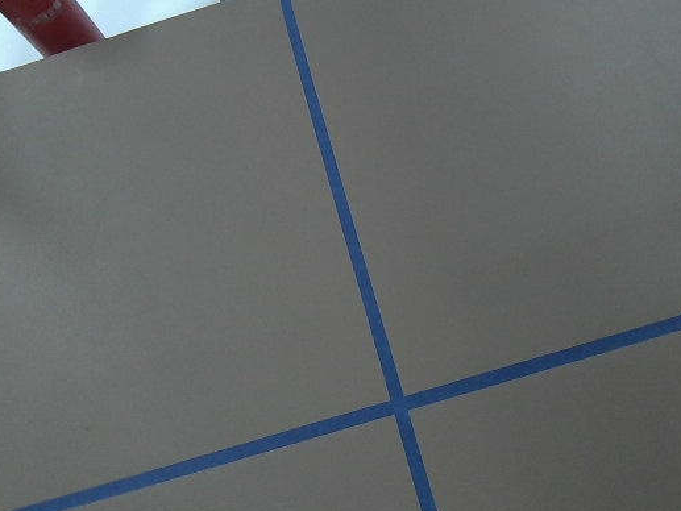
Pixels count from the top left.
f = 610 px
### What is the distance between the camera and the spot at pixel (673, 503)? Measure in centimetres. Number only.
38.7

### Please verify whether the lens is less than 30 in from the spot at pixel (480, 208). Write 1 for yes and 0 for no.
1

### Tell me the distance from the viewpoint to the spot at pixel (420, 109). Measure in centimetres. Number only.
50.9

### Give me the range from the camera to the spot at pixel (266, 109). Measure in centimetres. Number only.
53.3

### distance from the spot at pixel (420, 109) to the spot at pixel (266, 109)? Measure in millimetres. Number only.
133

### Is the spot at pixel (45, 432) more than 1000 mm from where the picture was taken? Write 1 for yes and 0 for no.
0

